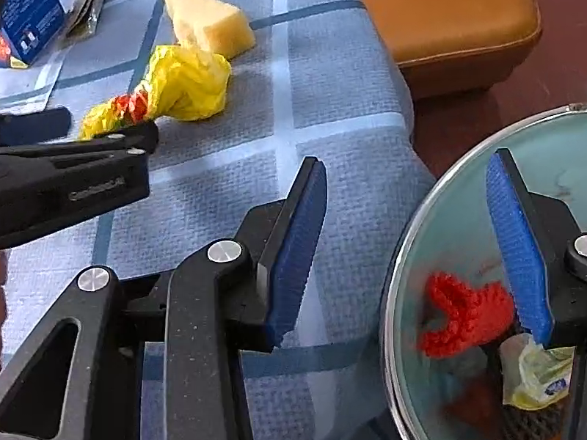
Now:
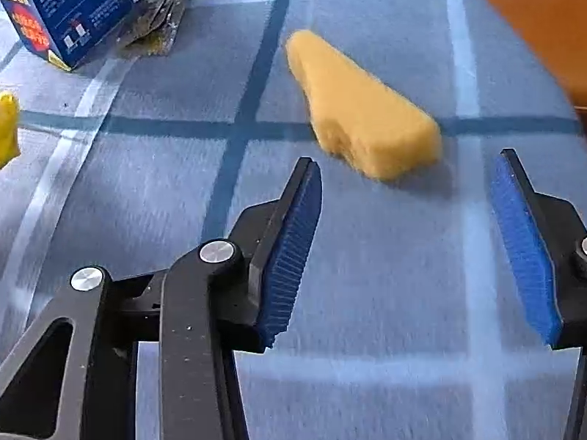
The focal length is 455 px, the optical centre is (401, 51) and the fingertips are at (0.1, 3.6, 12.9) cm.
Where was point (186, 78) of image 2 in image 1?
[105, 45]
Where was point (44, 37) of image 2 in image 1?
[6, 47]
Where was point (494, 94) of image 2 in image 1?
out of view
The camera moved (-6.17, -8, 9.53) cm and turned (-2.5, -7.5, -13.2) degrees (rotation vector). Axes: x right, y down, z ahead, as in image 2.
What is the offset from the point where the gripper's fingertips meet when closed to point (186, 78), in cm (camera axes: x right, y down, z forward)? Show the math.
In image 1: (105, 45)
Lens distortion: too large to triangulate
Estimated depth ~ 22.7 cm
Right of the camera ~ -11.7 cm
Down from the camera ~ 1.5 cm
From the fingertips = (right, down, depth) - fingertips = (-11.7, 1.5, 22.7) - (0.1, 3.6, 12.9) = (-11.8, -2.1, 9.8) cm
Between the fingers? no
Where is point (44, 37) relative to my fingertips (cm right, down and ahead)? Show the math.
In image 1: (6, 47)
Lens distortion: too large to triangulate
Estimated depth ~ 22.0 cm
Right of the camera ~ -22.4 cm
Down from the camera ~ -0.9 cm
From the fingertips = (right, down, depth) - fingertips = (-22.4, -0.9, 22.0) - (0.1, 3.6, 12.9) = (-22.5, -4.5, 9.1) cm
Between the fingers? no
